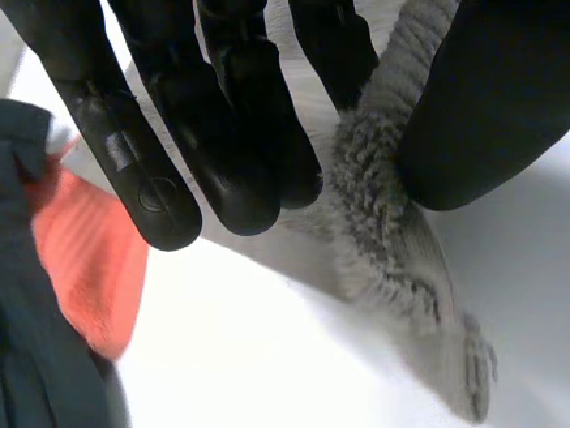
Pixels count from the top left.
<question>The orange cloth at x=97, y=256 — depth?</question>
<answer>0.325 meters</answer>
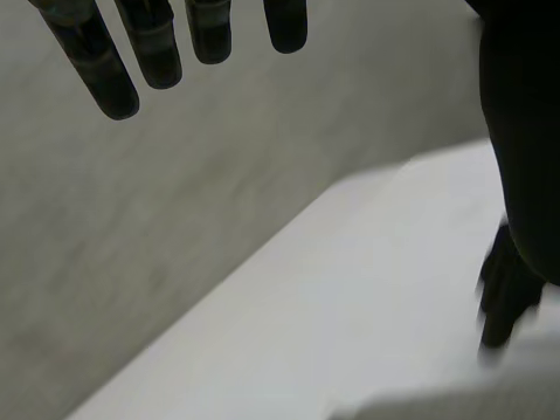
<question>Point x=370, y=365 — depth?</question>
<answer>0.375 meters</answer>
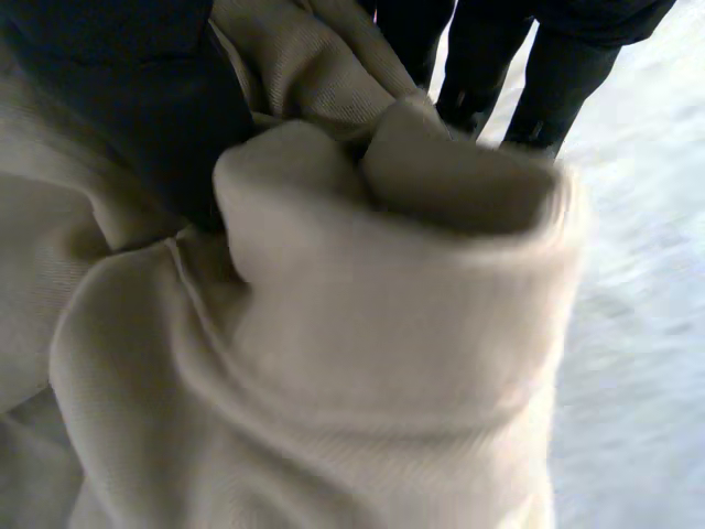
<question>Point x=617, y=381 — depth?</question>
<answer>0.506 meters</answer>
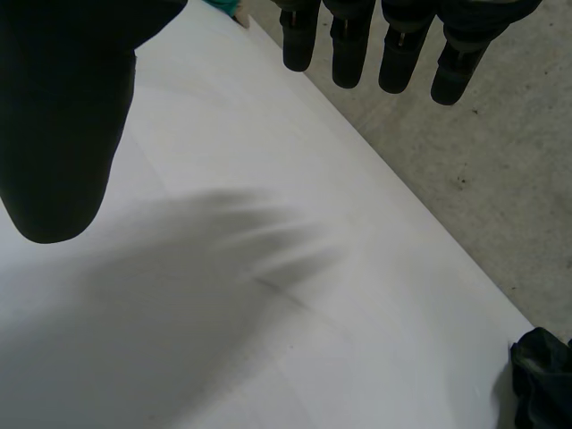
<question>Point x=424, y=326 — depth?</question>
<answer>0.306 meters</answer>
